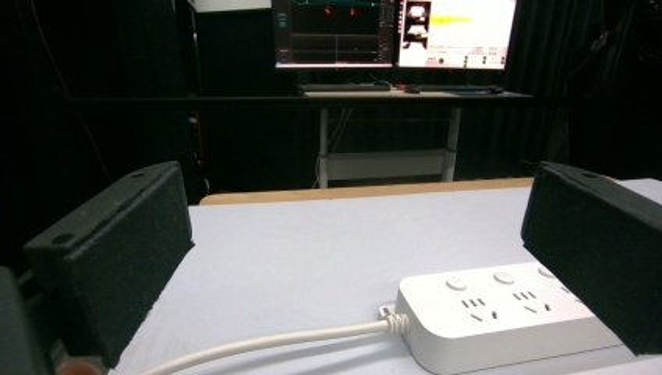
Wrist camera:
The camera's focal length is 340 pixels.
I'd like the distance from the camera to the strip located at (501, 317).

~227 mm.

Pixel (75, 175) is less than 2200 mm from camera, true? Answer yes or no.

Yes.

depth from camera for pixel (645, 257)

~64 mm.

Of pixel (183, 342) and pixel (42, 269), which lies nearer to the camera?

Pixel (42, 269).

